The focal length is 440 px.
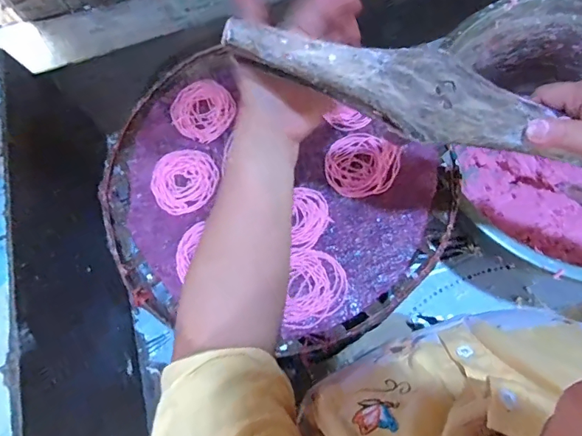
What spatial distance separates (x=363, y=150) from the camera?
481mm

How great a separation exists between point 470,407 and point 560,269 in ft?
0.861

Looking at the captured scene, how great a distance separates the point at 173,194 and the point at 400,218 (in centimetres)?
25.0

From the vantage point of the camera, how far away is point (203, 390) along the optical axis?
0.989 feet

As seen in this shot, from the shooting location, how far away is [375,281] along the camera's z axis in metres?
0.439

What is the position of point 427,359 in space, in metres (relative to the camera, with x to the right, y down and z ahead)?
(0.110, 0.112, 0.347)

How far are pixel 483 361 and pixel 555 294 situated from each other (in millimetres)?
345

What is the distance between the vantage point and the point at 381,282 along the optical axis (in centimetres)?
43.9

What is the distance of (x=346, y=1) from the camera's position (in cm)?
34.5

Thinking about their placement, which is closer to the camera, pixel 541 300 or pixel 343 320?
pixel 343 320

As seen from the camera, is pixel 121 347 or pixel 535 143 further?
pixel 121 347

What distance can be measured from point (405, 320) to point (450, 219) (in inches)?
9.02

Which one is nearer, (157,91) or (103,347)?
(157,91)

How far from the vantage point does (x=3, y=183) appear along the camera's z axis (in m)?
0.506

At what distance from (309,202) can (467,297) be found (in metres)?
0.311

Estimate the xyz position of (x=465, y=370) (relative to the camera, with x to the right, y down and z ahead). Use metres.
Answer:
(0.132, 0.114, 0.325)

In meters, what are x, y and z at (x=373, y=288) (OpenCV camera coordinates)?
(0.085, 0.070, 0.438)

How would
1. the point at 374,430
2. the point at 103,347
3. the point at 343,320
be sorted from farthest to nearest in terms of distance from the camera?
the point at 103,347 > the point at 343,320 > the point at 374,430

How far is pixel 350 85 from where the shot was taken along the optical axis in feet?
0.972

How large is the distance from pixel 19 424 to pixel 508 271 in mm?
588

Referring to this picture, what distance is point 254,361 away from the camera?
31.8cm

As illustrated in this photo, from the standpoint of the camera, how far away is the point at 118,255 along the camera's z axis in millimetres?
489

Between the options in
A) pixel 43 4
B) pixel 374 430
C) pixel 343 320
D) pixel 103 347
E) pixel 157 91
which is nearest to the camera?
pixel 374 430
